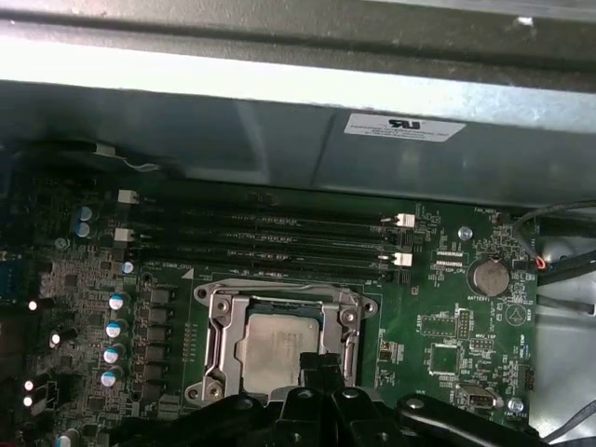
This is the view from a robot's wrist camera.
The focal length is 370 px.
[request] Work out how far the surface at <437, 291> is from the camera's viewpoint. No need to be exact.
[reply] 21cm
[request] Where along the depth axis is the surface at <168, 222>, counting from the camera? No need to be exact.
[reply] 21cm
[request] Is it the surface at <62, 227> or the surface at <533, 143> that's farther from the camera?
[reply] the surface at <62, 227>
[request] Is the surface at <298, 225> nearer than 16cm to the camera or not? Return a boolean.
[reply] false
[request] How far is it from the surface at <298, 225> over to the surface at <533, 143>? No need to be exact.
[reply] 12cm
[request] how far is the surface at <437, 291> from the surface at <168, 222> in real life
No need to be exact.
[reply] 16cm
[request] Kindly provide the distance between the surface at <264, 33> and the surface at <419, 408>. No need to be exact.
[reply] 10cm
